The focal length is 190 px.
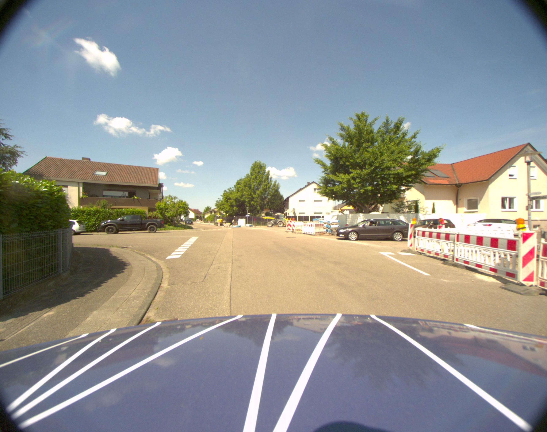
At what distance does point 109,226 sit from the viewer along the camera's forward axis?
65.5ft

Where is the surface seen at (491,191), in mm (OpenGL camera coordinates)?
(20708, 2515, -18349)

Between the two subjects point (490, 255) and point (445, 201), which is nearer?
point (490, 255)

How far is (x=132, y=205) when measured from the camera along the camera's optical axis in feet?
91.7

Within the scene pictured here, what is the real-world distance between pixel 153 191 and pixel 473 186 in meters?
42.3

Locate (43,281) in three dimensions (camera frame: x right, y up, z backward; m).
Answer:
(-5.23, -1.43, -4.35)

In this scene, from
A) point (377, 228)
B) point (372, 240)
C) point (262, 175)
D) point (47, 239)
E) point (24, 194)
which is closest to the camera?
point (24, 194)

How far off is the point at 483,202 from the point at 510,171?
13.0ft

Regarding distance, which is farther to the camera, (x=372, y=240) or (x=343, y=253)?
(x=372, y=240)

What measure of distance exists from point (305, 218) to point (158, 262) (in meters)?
33.9

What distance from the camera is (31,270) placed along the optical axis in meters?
3.87

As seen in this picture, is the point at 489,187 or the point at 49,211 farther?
the point at 489,187

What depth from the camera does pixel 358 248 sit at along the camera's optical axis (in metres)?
10.3

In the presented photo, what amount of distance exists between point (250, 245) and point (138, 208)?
2731cm

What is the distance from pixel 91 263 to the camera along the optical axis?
7160 mm

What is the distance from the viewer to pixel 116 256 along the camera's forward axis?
8.73m

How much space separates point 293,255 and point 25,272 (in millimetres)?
7137

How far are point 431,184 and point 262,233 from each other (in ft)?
59.5

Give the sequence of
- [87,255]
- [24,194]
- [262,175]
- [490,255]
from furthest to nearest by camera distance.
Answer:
[262,175]
[87,255]
[490,255]
[24,194]

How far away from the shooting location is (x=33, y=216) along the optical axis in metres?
3.97

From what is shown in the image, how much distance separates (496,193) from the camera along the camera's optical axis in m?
18.4

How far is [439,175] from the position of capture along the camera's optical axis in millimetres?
21569

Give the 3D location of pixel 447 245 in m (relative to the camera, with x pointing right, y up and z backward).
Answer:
(5.83, -0.93, -6.46)
